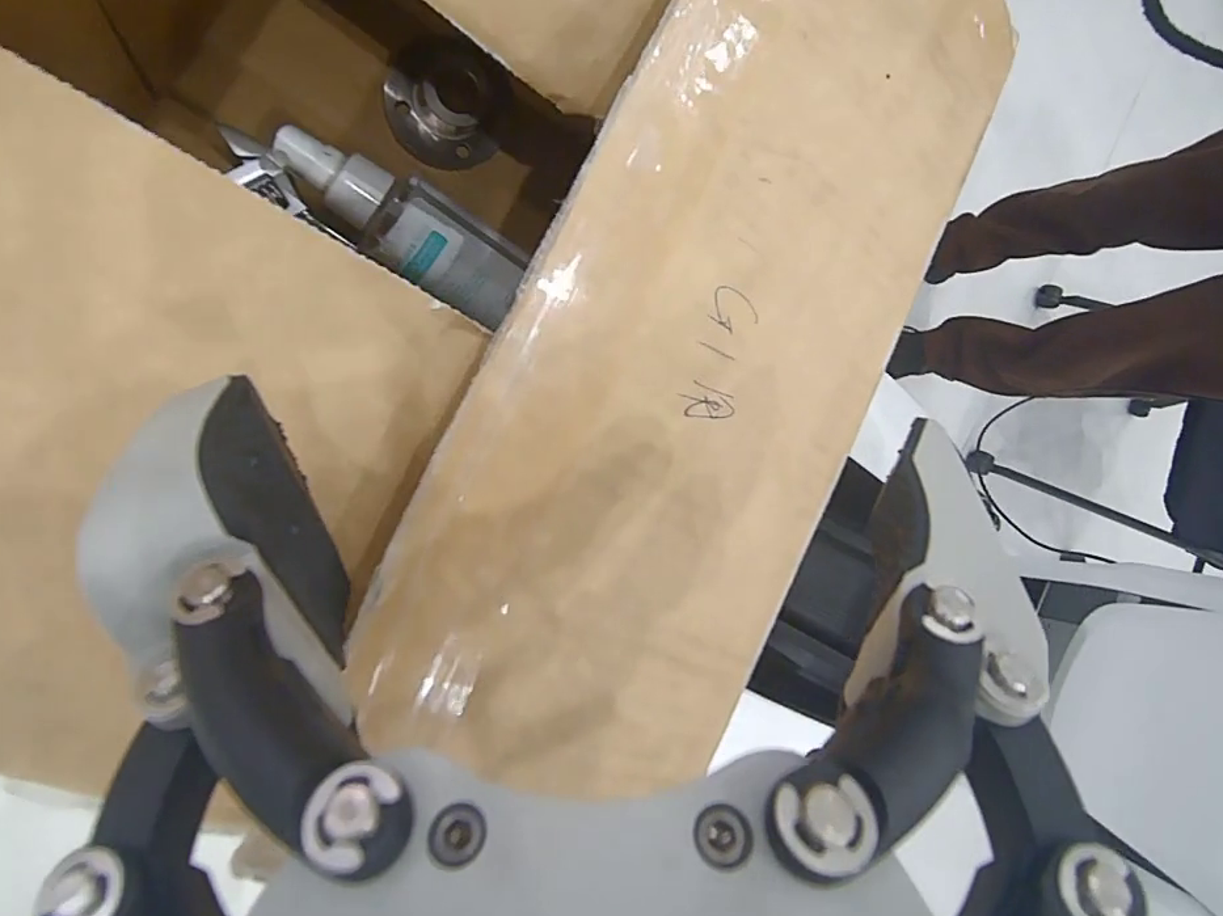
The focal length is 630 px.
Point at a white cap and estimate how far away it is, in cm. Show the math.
Position in the image: (354, 188)
Edge pixels: (275, 132), (379, 205)
Size in the image = √((379 − 275)² + (205 − 132)²) = 127 px
Physical size ≈ 4.8 cm
Depth = focal length × physical size ÷ size in the image = 630 × 4.8 ÷ 127 = 23.8 cm
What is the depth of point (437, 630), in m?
0.136
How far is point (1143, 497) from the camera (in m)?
1.822
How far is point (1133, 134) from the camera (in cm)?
162.3
